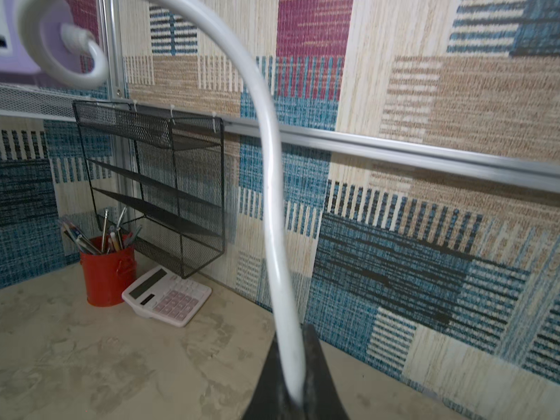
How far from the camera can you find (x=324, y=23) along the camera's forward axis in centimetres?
38.0

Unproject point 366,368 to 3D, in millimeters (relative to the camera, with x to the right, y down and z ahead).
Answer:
(166, 280, 441)

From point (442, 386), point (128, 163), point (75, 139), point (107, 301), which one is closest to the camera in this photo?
point (442, 386)

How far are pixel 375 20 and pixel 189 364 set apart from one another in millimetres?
602

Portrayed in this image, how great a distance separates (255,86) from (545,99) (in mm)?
388

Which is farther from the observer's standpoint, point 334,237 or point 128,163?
point 128,163

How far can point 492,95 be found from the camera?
0.29 meters

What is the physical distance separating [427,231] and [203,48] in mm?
558

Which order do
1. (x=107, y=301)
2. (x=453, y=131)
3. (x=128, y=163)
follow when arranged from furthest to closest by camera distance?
1. (x=128, y=163)
2. (x=107, y=301)
3. (x=453, y=131)

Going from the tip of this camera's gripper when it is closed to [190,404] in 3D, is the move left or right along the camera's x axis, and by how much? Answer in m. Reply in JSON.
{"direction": "left", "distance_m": 0.139}

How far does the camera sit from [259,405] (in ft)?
0.20

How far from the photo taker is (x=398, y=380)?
0.45m

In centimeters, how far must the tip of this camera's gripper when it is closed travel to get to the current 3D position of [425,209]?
36.2

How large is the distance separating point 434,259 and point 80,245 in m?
0.66

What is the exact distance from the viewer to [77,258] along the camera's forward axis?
73.1cm

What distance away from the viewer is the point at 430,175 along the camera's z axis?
35.6 centimetres

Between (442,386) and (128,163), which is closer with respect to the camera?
(442,386)

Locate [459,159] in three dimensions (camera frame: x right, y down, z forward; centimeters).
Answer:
(24.1, -6.4, 30.2)

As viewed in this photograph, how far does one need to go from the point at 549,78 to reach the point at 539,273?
0.24 m

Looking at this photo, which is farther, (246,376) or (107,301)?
(107,301)

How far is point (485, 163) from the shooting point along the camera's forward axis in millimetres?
288

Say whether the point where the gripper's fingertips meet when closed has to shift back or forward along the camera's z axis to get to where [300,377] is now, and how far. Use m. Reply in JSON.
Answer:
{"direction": "back", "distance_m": 0.023}

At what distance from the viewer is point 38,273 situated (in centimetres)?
66.4

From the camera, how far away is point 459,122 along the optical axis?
320 mm

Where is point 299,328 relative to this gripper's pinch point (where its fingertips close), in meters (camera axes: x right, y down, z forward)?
(0.000, -0.012, -0.014)

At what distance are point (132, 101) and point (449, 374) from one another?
87.9 cm

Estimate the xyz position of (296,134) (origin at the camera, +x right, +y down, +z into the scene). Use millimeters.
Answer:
(31, -127, 424)
